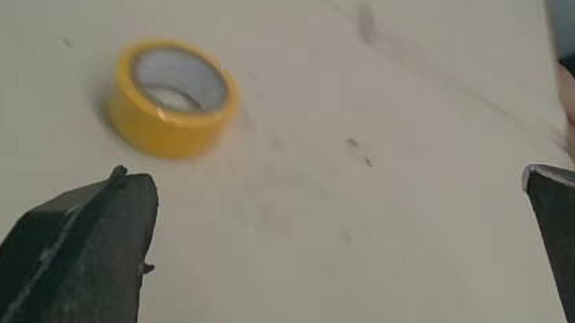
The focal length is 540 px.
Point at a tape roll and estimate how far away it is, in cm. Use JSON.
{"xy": [174, 101], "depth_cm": 20.2}
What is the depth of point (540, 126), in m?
0.36
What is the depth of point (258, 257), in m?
0.18
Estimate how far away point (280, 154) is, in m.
0.23
